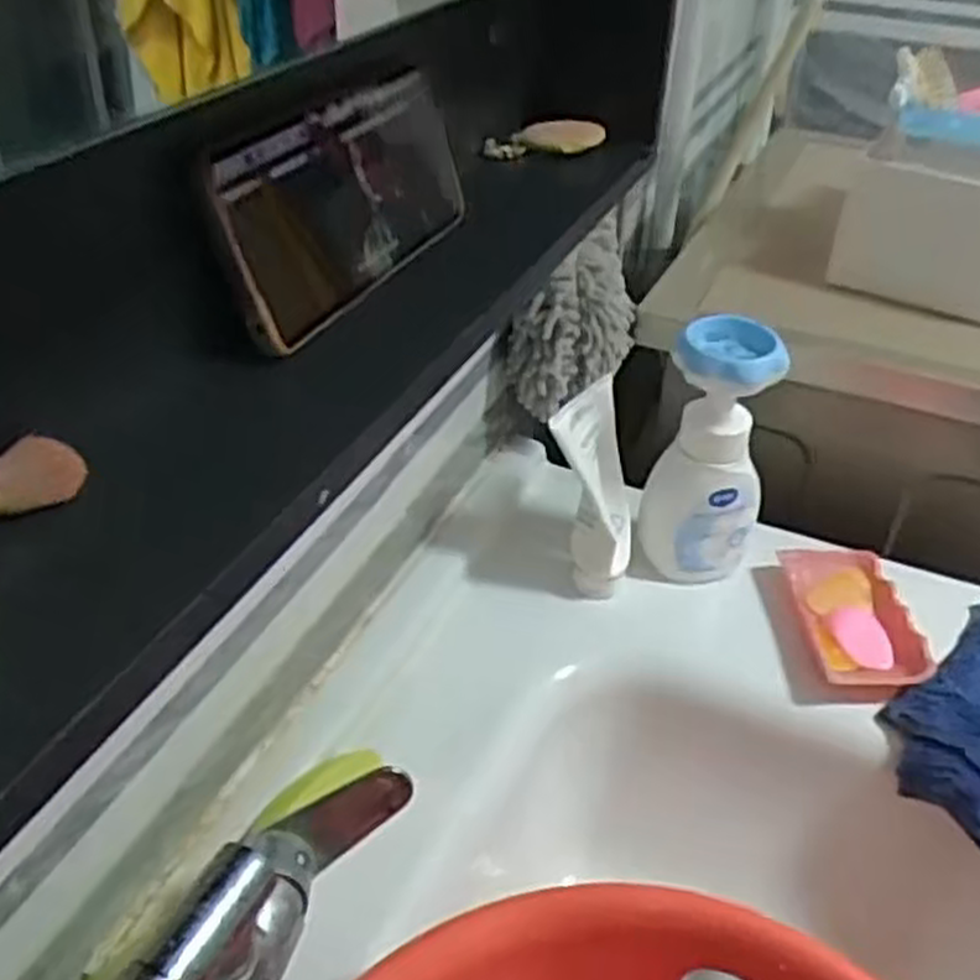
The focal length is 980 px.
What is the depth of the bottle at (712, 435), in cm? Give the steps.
Edges: (740, 316), (684, 583)
Actual span across the view ≈ 18.6 cm
Span in the image = √((740 − 684)² + (583 − 316)²) = 273 px
Depth = focal length × actual span ÷ span in the image = 980 × 18.6 ÷ 273 = 66.8 cm
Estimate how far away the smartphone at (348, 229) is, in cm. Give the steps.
Edges: (223, 261), (452, 154)
Actual span across the view ≈ 10.5 cm
Span in the image = √((452 − 223)² + (261 − 154)²) = 253 px
Depth = focal length × actual span ÷ span in the image = 980 × 10.5 ÷ 253 = 40.7 cm
